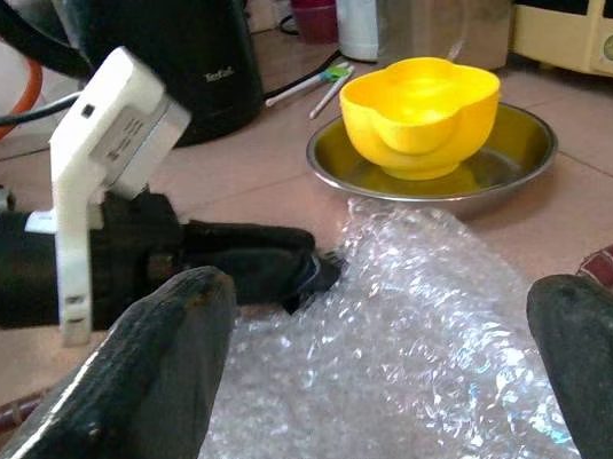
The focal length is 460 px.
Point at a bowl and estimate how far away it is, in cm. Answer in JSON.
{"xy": [418, 125], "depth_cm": 26.6}
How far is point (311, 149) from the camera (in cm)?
31.8
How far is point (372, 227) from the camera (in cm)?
21.1
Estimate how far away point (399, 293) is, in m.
0.184
